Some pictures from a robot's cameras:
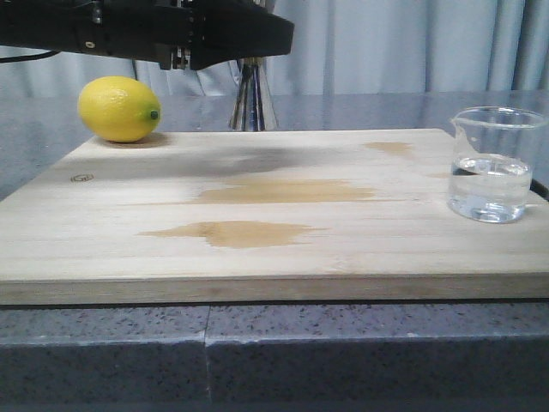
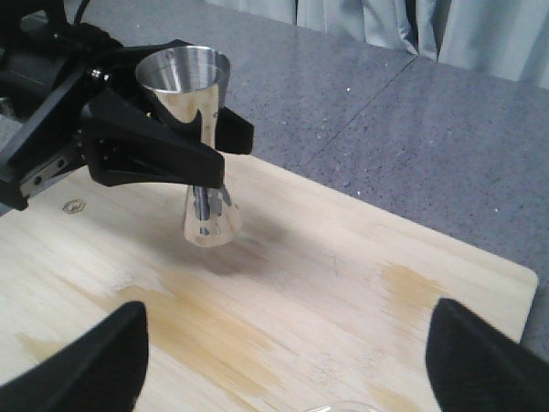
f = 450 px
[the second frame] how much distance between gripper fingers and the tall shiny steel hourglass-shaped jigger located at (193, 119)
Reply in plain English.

Approximately 13.8 cm.

